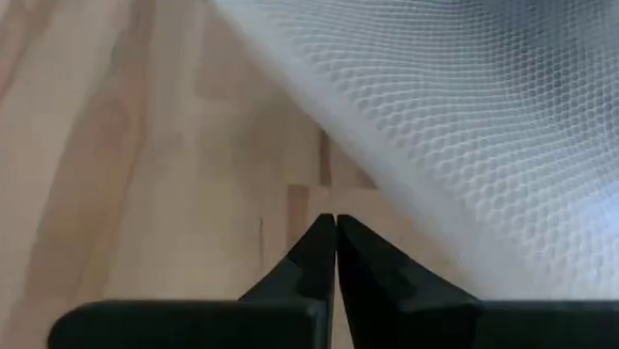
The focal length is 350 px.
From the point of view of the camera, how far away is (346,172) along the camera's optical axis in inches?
6.20

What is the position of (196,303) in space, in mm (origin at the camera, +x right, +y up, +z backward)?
(-12, -14, -37)

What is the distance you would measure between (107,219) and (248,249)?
0.05m

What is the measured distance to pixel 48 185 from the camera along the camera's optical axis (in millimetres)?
129

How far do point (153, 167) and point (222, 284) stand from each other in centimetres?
5.6

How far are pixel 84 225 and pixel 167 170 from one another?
0.04 meters

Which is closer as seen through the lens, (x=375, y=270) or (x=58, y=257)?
(x=375, y=270)

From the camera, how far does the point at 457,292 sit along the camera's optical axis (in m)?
0.06

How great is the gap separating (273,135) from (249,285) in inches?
2.63

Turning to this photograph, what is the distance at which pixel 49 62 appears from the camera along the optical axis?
0.15m

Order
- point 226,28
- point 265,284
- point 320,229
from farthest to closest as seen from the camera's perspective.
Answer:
point 226,28, point 320,229, point 265,284

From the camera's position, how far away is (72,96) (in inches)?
5.76

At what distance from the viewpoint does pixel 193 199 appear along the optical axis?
13.8cm

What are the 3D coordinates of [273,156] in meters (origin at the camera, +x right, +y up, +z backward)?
(-0.016, 0.008, -0.153)

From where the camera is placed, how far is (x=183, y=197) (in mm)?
137

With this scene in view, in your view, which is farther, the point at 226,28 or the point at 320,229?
the point at 226,28

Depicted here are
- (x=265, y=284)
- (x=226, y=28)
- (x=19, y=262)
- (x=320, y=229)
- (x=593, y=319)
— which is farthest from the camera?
(x=226, y=28)

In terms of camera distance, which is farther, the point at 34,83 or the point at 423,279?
the point at 34,83

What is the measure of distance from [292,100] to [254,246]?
0.07 m

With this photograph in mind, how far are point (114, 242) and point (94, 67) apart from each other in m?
0.08

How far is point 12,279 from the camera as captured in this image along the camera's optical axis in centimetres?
11.4

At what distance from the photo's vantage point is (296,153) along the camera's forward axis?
15.7cm

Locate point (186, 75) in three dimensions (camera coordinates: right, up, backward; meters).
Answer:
(-0.059, 0.047, -0.163)
